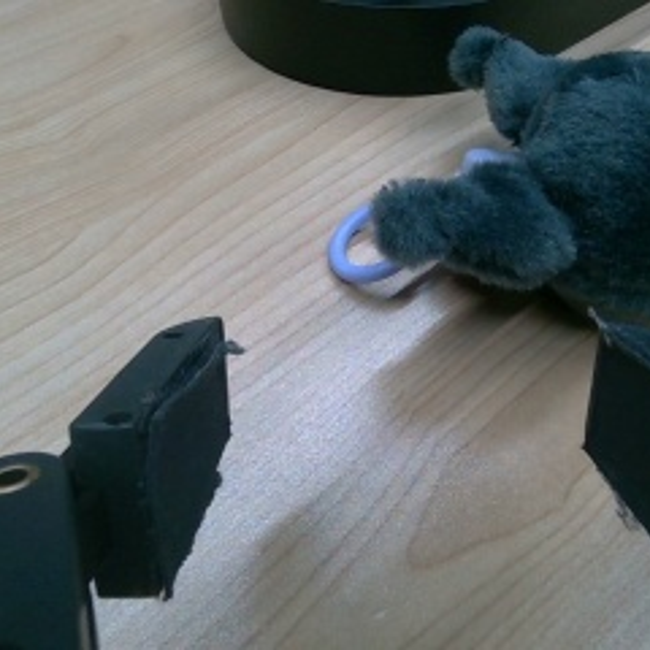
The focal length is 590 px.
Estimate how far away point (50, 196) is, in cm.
18.0
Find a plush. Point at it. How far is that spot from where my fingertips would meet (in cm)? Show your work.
Where the fingertips would meet: pixel (402, 364), depth ≈ 11.4 cm
Plush: pixel (632, 215), depth ≈ 11.4 cm
Ahead = object depth - fingertip depth = 11.4 - 11.4 = 0.0 cm
Right of the fingertips ≈ 4.5 cm
Down from the fingertips ≈ -2.9 cm
Straight-line distance = √(ahead² + right² + down²) = √(0.0² + 4.5² + (-2.9)²) = 5.4 cm
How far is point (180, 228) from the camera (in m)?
0.17
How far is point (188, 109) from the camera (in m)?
0.20
